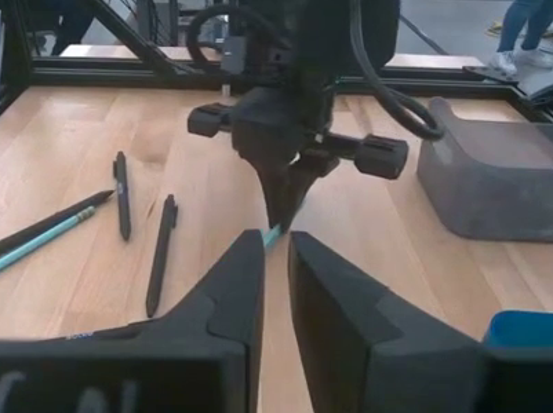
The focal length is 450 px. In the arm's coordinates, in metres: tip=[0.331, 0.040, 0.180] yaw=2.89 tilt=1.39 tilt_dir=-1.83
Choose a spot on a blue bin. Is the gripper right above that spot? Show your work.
Blue bin: at (520, 329)
Spot straight below the gripper: below the picture
Error right in the picture ≈ 0.159 m
Error up in the picture ≈ 0.095 m
Picture right, in the arm's axes = (cos(yaw), sin(yaw)) = (cos(2.89), sin(2.89)) = (-0.969, 0.249)
Picture up, in the arm's axes = (-sin(yaw), cos(yaw)) = (-0.249, -0.969)
Move = error right × picture right + error up × picture up = 0.159 × (-0.969, 0.249) + 0.095 × (-0.249, -0.969) = (-0.178, -0.052) m
Target = tip + move = (0.331, 0.040) + (-0.178, -0.052) = (0.153, -0.012) m
Distance to move = √((-0.178)² + (-0.052)²) = 0.185 m
Lined up (within 0.02 m)? 0.185 ≥ 0.02, so no
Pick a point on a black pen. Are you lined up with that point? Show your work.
Black pen: at (170, 209)
Spot straight below the gripper: below the picture
Error right in the picture ≈ -0.065 m
Error up in the picture ≈ 0.270 m
Picture right, in the arm's axes = (cos(yaw), sin(yaw)) = (cos(2.89), sin(2.89)) = (-0.969, 0.249)
Picture up, in the arm's axes = (-sin(yaw), cos(yaw)) = (-0.249, -0.969)
Move = error right × picture right + error up × picture up = -0.065 × (-0.969, 0.249) + 0.270 × (-0.249, -0.969) = (-0.004, -0.278) m
Target = tip + move = (0.331, 0.040) + (-0.004, -0.278) = (0.327, -0.238) m
Distance to move = √((-0.004)² + (-0.278)²) = 0.278 m
Lined up (within 0.02 m)? 0.278 ≥ 0.02, so no
